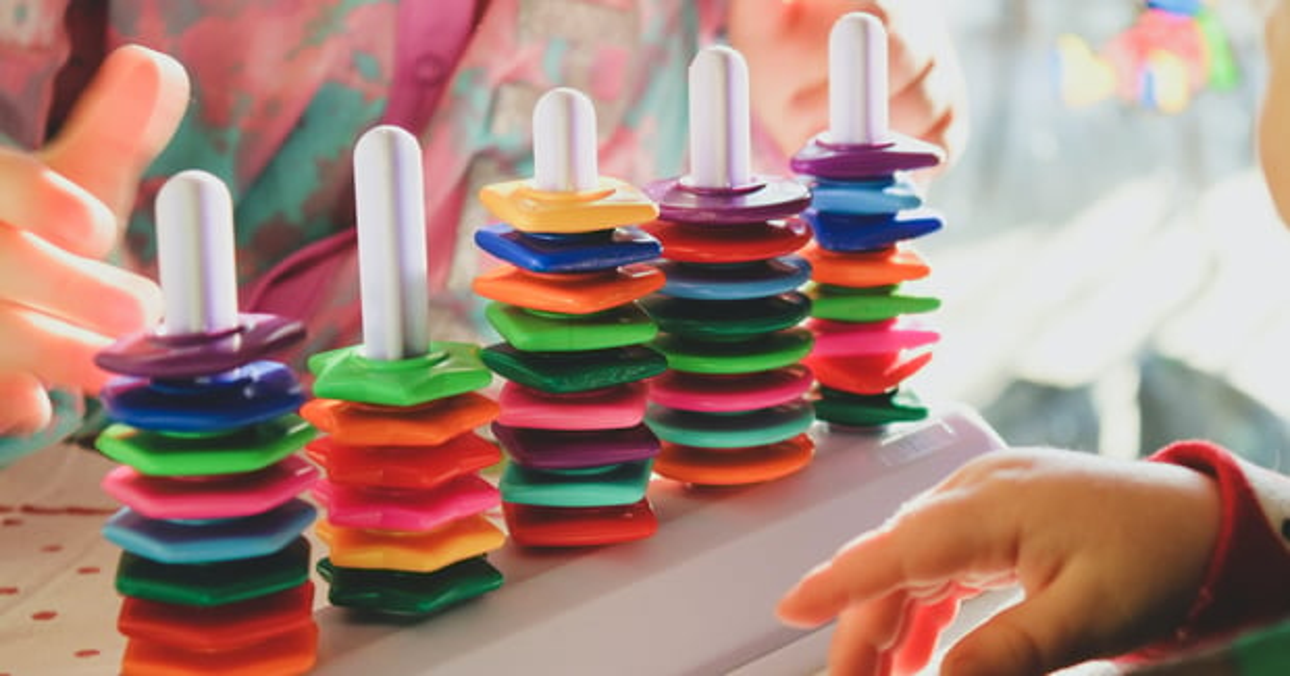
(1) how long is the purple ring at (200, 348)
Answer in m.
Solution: ~0.04 m
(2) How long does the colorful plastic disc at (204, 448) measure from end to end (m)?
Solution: ~0.04 m
